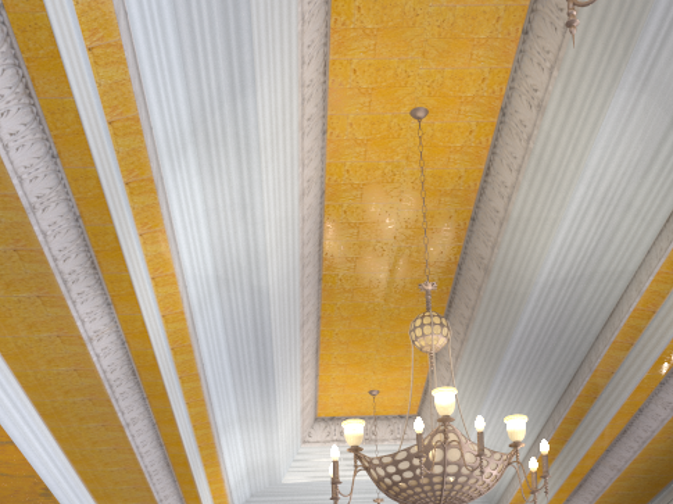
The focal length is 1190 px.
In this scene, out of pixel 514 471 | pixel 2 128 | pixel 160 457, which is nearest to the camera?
pixel 2 128

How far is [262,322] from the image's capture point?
7651 millimetres

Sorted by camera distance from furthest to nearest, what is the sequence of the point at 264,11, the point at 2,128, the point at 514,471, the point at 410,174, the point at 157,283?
1. the point at 514,471
2. the point at 410,174
3. the point at 157,283
4. the point at 264,11
5. the point at 2,128

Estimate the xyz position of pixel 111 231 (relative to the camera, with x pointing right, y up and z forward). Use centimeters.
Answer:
(-95, 8, 540)

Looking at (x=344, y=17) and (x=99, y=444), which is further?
(x=99, y=444)

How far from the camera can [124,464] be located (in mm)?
7943

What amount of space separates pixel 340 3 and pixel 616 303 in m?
2.39

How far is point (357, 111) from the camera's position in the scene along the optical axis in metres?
6.63

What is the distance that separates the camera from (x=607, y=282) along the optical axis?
279 inches

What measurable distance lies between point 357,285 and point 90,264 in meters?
3.03

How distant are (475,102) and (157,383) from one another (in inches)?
89.3

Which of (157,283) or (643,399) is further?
(643,399)

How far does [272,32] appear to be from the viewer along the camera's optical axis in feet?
17.8

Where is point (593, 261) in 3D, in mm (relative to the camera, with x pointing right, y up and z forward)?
(1439, -55, 7026)

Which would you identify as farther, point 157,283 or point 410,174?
point 410,174

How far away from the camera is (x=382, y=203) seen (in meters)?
7.45

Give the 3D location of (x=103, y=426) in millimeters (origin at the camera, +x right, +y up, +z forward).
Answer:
(-1410, -1006, 7277)

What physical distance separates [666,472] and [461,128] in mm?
3294

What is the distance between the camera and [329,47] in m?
6.18

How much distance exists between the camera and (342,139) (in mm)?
6849

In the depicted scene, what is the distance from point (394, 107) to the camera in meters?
6.61

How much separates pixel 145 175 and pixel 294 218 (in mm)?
1699

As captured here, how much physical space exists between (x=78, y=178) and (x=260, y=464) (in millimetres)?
5559
